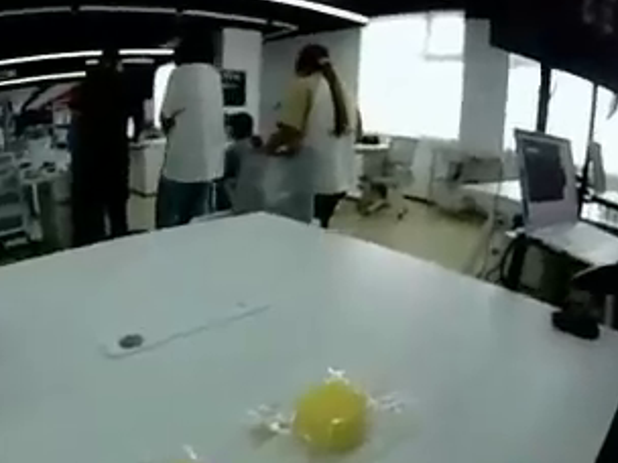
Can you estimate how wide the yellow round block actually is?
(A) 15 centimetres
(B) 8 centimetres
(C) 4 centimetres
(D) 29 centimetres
B
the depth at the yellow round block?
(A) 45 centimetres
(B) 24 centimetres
A
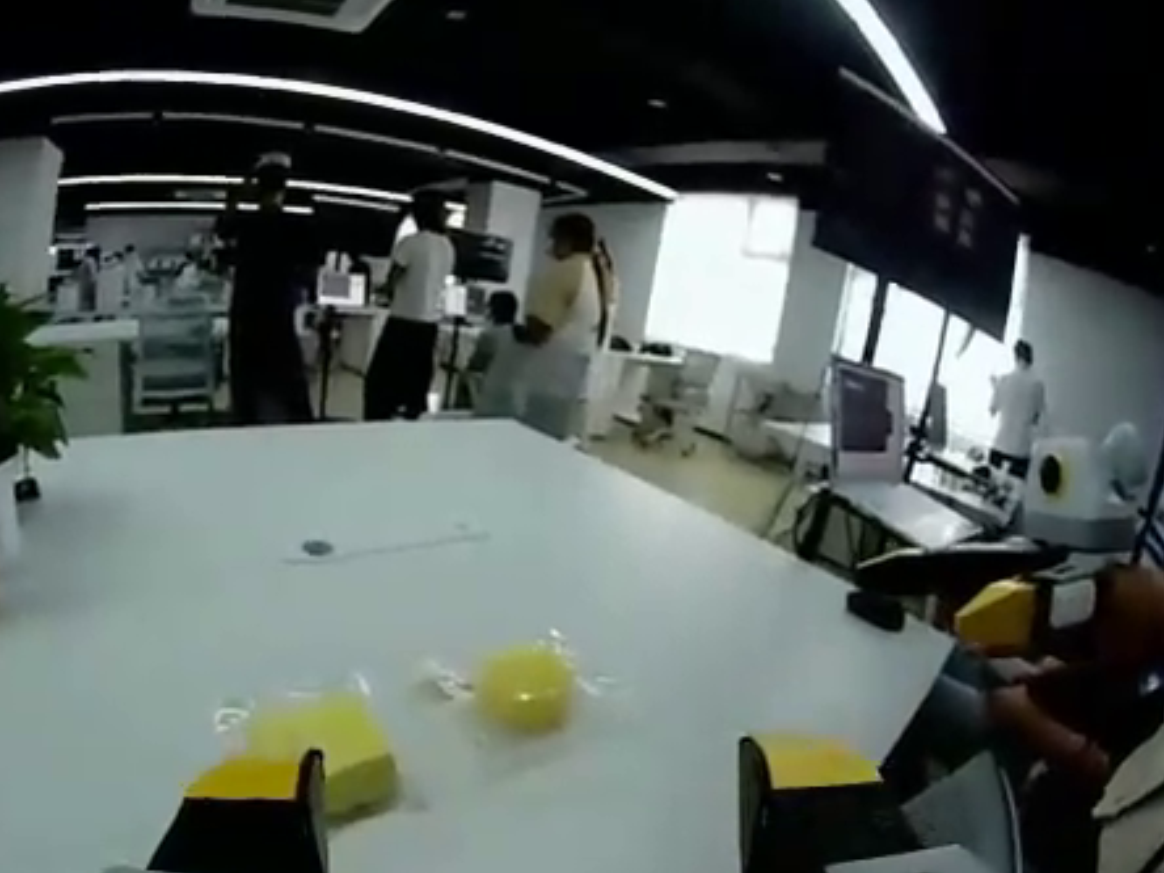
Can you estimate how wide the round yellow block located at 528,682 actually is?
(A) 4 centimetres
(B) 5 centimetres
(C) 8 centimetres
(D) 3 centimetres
C
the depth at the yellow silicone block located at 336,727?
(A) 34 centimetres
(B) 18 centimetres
A
